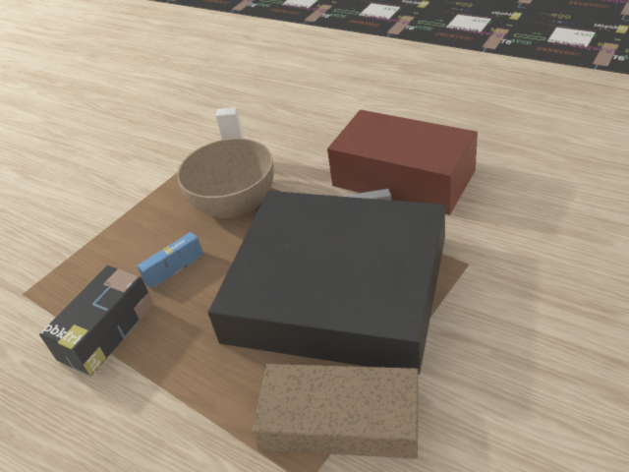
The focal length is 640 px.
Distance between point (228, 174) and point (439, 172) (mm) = 207
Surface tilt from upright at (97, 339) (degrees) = 0
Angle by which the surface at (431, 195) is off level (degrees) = 90
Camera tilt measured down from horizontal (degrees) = 43
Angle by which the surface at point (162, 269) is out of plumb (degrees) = 0
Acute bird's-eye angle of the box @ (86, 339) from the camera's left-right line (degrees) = 62
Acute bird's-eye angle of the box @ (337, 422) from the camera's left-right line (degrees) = 7
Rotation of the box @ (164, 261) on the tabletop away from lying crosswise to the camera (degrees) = 41
